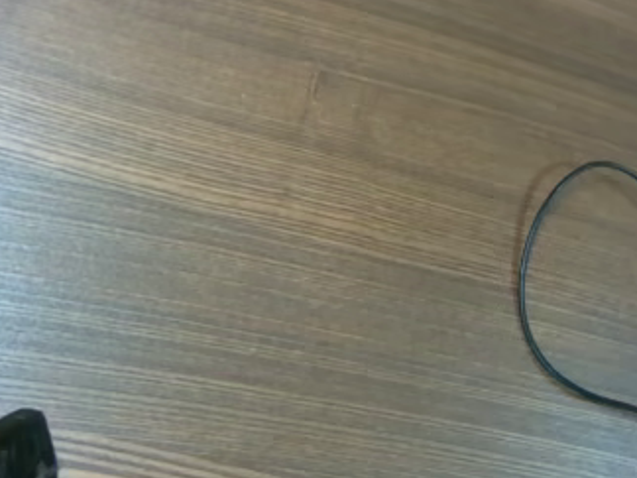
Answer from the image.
Along the camera's viewing axis, the surface at (x=189, y=61) is 36.5 centimeters out.
Relative to the camera, the surface at (x=10, y=270) sits at a depth of 32.0 centimeters.
The photo places the surface at (x=390, y=264) at a depth of 35.8 centimeters.
The depth of the surface at (x=67, y=229) is 33.0 centimeters.
Going straight from the surface at (x=10, y=270) to the surface at (x=384, y=423) covers 20.1 centimeters.
